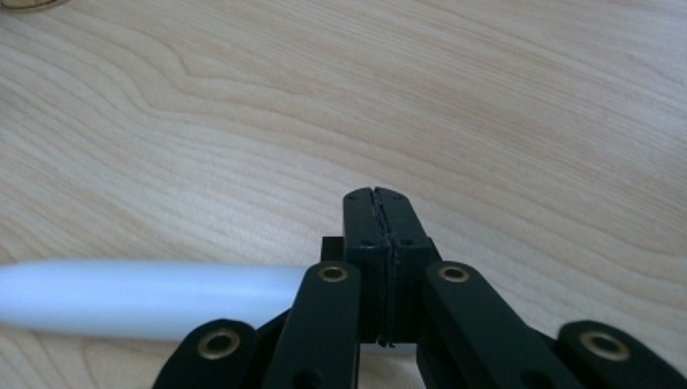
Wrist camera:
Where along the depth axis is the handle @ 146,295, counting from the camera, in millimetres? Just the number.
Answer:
110
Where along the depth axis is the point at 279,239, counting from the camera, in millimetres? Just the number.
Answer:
136
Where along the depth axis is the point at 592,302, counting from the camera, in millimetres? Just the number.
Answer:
119
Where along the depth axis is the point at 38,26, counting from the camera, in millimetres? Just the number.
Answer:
203
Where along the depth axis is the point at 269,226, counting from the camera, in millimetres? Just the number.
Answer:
138
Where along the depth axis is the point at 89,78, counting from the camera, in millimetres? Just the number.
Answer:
181
